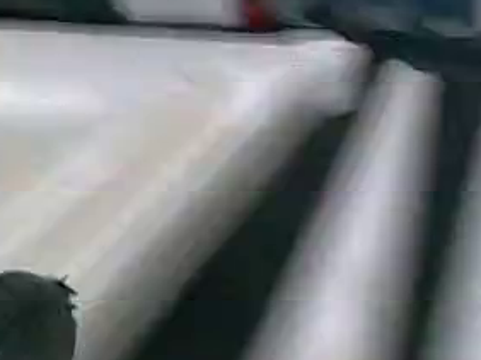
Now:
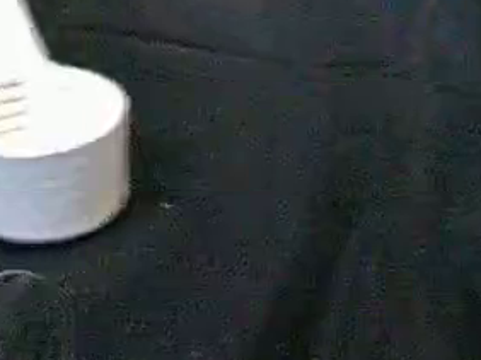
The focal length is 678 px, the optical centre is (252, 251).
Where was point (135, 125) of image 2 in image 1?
hidden
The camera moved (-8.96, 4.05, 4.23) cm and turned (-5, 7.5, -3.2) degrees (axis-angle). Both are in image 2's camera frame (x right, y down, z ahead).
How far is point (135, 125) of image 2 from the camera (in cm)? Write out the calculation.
In image 1: hidden, so can't triangulate
Depth by eye ≈ 27.5 cm
